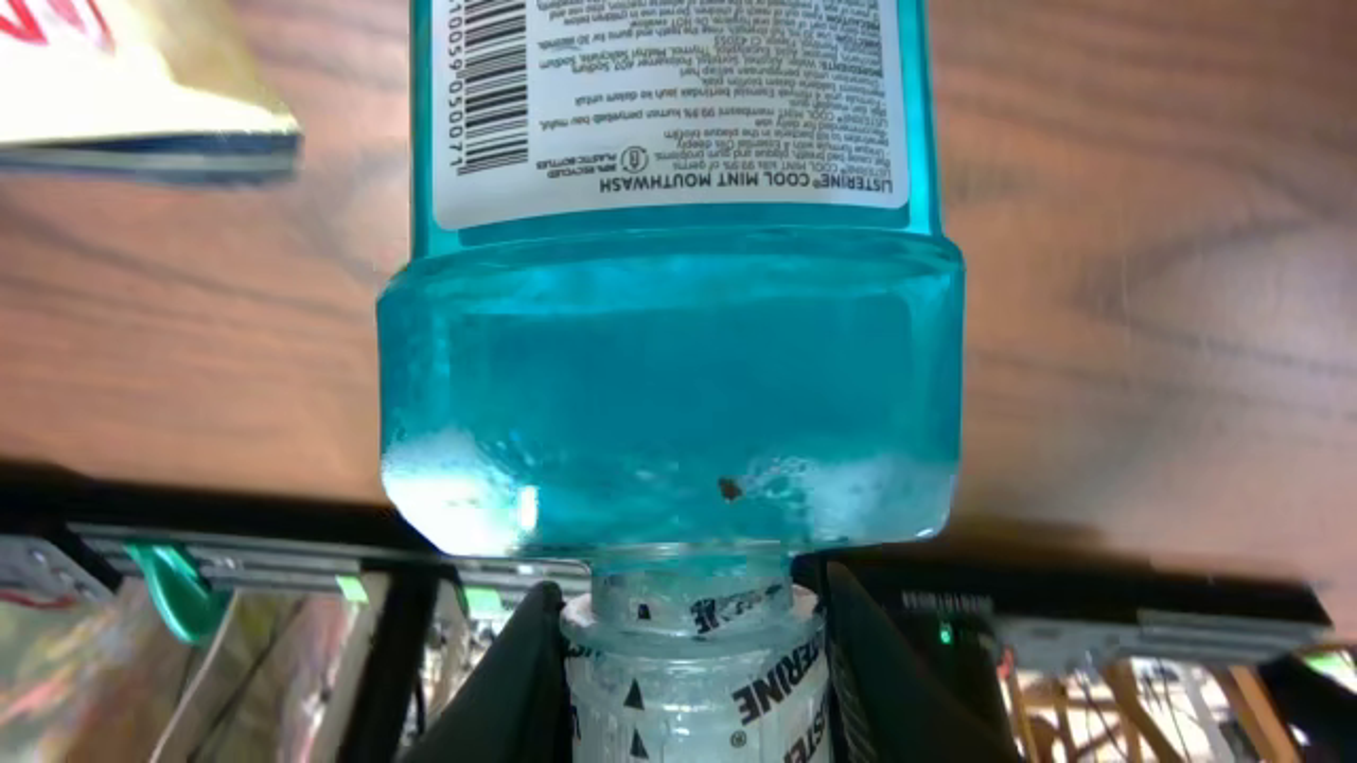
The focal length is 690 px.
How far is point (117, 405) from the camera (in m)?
0.266
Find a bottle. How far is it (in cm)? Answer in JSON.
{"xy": [671, 304], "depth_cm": 7.6}
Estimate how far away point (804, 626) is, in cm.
8.2
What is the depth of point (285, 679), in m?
2.079
